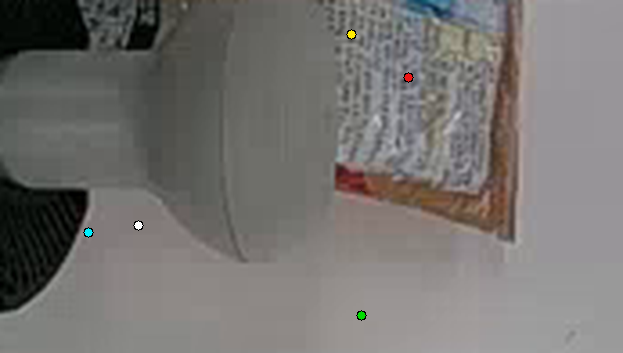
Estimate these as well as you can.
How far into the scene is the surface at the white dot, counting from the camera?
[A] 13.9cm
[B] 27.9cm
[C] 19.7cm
[B]
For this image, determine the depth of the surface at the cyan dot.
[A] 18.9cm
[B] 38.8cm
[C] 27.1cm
[C]
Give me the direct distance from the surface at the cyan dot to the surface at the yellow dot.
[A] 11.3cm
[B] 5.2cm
[A]
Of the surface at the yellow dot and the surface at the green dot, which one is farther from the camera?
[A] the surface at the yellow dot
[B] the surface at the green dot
[B]
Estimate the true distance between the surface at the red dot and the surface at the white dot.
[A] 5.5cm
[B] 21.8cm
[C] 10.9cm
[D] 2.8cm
[C]
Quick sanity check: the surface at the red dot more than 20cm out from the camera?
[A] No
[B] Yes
[B]
